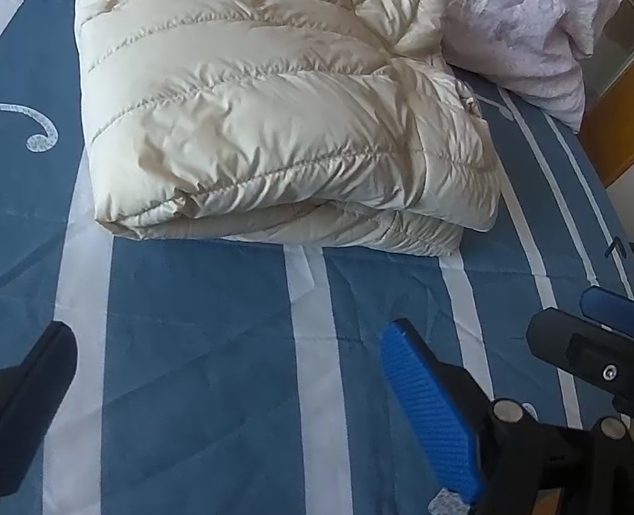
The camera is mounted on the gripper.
Q1. Could you tell me how far apart point (247, 134) and the cream quilted puffer jacket @ (267, 78) really are?
A1. 3.3 centimeters

